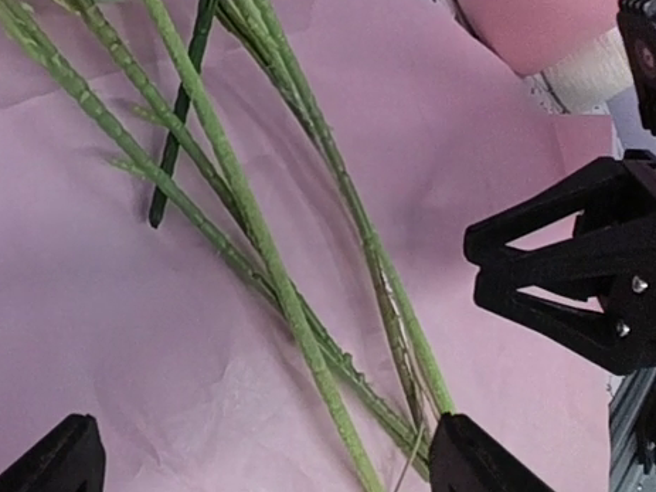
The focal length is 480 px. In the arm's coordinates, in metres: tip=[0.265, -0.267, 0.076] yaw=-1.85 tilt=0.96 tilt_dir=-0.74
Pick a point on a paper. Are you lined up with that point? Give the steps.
Paper: at (2, 297)
Going straight down, the gripper lands at: (160, 418)
Error right in the image ≈ -0.055 m
Error up in the image ≈ 0.034 m
Image right, in the arm's axes = (cos(yaw), sin(yaw)) = (cos(-1.85), sin(-1.85)) = (-0.276, -0.961)
Image up, in the arm's axes = (-sin(yaw), cos(yaw)) = (0.961, -0.276)
Move = error right * image right + error up * image up = -0.055 * (-0.276, -0.961) + 0.034 * (0.961, -0.276) = (0.048, 0.043) m
New position = tip + move = (0.265, -0.267) + (0.048, 0.043) = (0.313, -0.224) m
Distance to move = sqrt(0.048^2 + 0.043^2) = 0.064 m
Lined up (within 0.02 m)? 0.064 >= 0.02, so no
